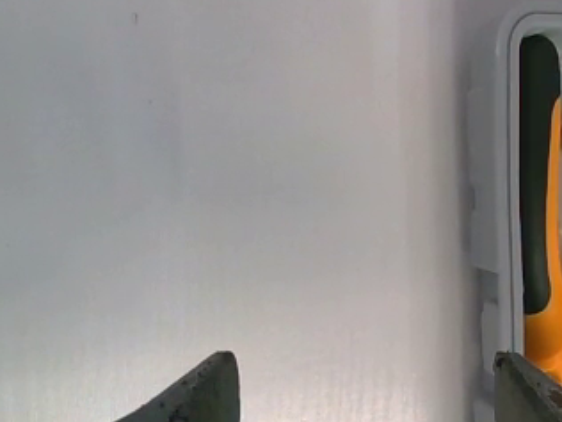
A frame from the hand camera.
Please estimate how far pixel (4, 75) lies from pixel (557, 102). (Unit: meters) Number only.
Answer:
0.156
I need to know if pixel (557, 102) is closer than 0.4 m to the camera. (yes/no)
Answer:
yes
I want to know how far pixel (36, 383) is from the camera. (Unit: meters) Number only.
Answer:
0.184
What is the depth value of pixel (4, 75)? (Unit: meters) Number only.
Answer:
0.179
Depth to pixel (143, 412), please. (Unit: meters) Number only.
Answer:
0.110
the camera and pixel (530, 13) more than 0.5 m apart? (yes/no)
Answer:
no
Measure how far pixel (36, 383) and pixel (214, 86) are from each other. (Unit: meters) Number only.
Answer:
0.091
how far pixel (402, 13) from pixel (143, 412)
(Unit: meters) Number only.
Answer:
0.149
